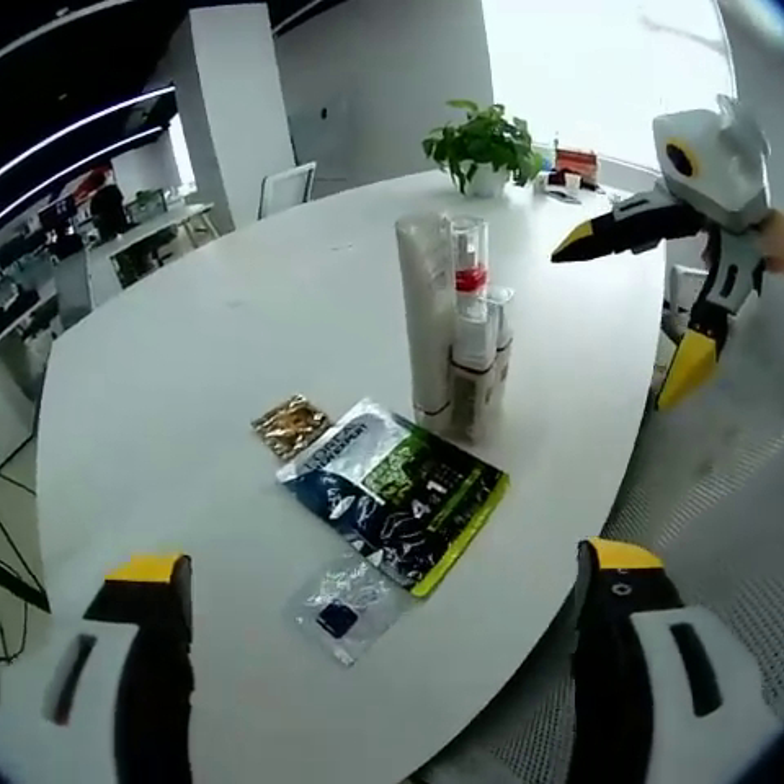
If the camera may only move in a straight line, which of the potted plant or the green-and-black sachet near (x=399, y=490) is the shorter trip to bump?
the green-and-black sachet

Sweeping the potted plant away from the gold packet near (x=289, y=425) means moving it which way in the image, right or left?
right

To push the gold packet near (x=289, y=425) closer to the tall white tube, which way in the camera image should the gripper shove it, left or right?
right

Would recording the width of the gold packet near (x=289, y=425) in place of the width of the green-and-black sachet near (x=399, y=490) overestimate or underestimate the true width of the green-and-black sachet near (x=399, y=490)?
underestimate

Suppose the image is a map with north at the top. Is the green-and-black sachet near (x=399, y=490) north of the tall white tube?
no

